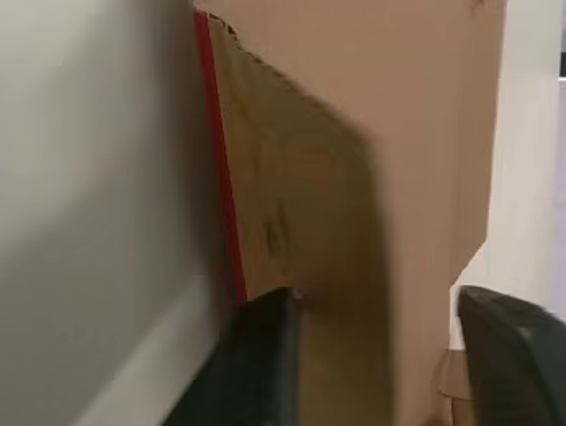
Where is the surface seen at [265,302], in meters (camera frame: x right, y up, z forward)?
(-0.002, -0.012, 0.083)

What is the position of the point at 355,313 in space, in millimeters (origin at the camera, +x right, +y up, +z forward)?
(11, -15, 94)

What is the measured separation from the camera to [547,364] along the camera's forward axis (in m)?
0.07

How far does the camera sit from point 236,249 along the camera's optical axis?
12.4cm

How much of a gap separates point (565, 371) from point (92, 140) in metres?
0.07

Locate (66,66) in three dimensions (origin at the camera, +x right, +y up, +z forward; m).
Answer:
(-0.030, 0.020, 0.092)

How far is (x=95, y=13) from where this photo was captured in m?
0.10

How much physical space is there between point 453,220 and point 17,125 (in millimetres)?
248

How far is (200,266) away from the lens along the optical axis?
0.12 metres

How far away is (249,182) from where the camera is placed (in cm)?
10.0

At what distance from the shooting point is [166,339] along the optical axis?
11.2 centimetres

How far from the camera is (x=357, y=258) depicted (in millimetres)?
92

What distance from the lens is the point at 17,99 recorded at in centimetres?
8.6

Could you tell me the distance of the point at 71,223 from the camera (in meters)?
0.09
